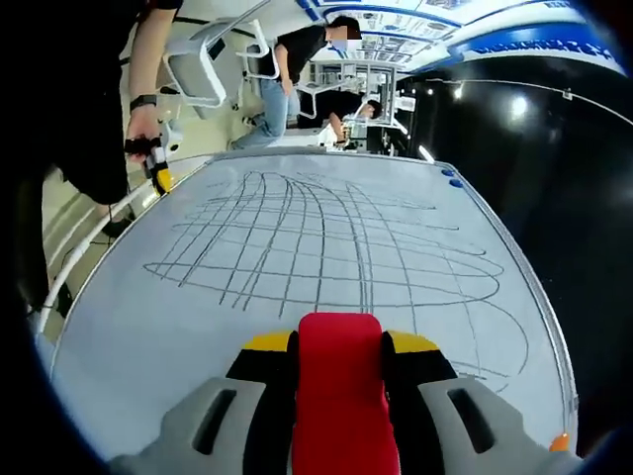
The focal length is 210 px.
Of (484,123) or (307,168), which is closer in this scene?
(307,168)

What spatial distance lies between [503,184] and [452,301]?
2392mm

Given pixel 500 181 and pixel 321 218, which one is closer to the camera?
pixel 321 218

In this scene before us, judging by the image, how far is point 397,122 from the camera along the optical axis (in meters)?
4.28

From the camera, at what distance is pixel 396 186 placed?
12.05 inches

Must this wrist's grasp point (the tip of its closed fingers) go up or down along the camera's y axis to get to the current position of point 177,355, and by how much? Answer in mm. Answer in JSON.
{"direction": "down", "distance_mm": 30}

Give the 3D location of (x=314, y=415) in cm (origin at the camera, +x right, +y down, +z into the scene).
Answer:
(-1.1, 8.8, 7.8)

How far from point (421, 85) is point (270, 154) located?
4589 mm

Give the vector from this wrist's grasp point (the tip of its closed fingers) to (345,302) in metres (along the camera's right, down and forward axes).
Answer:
(-0.004, -0.010, 0.024)

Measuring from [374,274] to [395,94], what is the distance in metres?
4.75

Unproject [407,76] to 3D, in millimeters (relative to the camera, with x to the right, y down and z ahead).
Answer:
(1674, -3802, 3498)

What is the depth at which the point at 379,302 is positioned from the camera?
0.15 meters

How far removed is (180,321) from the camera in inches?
5.04

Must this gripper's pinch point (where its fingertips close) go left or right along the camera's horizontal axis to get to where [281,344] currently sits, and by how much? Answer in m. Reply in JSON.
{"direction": "left", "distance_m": 0.039}

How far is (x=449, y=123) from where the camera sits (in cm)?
257.7

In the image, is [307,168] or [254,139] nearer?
[307,168]

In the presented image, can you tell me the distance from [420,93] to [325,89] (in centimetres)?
284.0

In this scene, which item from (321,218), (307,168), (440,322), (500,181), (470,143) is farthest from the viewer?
(470,143)

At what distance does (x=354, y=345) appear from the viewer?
113mm

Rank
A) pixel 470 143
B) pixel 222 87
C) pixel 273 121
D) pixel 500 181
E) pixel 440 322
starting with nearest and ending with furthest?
pixel 440 322 → pixel 222 87 → pixel 273 121 → pixel 500 181 → pixel 470 143

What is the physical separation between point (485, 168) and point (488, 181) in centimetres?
18.2

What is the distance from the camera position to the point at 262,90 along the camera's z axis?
1.13 meters

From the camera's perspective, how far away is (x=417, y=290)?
15.8cm

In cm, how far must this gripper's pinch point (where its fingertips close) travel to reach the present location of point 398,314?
3.7

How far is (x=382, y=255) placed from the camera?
19.0 cm

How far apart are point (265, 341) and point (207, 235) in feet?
0.58

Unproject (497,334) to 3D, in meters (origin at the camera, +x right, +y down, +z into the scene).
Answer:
(0.128, 0.074, 0.117)
